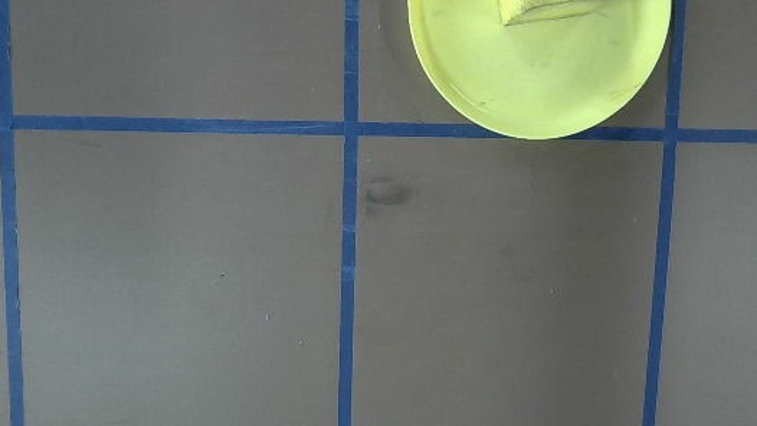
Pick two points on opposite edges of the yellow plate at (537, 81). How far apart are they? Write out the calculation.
Physical span: about 18.4 cm
Opposite edges: (409, 6), (669, 6)
Span in the image = 669 - 409 = 260 px
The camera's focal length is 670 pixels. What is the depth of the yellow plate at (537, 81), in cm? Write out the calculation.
Depth = focal length * physical span / span in the image = 670 * 18.4 / 260 = 47.4 cm
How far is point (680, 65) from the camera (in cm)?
49.3
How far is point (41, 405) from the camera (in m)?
0.500
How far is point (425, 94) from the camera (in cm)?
48.5
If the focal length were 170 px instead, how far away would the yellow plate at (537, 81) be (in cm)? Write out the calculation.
Depth = focal length * physical span / span in the image = 170 * 18.4 / 260 = 12.0 cm
